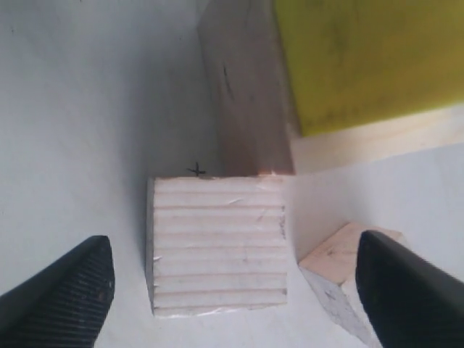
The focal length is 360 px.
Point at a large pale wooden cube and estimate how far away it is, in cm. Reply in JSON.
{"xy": [216, 246], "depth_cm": 13.0}
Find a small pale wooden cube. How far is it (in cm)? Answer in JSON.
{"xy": [328, 268], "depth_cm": 11.1}
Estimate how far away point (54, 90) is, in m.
0.166
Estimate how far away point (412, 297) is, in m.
0.078
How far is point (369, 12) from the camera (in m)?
0.075
